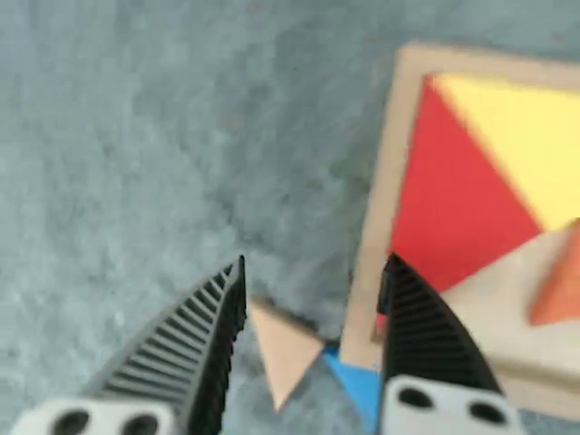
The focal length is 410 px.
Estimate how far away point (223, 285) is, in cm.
11.5
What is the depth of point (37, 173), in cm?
17.3
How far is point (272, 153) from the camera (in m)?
0.16
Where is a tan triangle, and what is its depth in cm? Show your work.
Position in the image: (285, 349)
Endpoints: (262, 355), (319, 340)
Size in the image = sqrt((319 - 262)^2 + (355 - 340)^2) = 59 px
Actual size: about 2.3 cm
Distance from the camera = focal length * actual size / size in the image = 410 * 2.3 / 59 = 16.0 cm
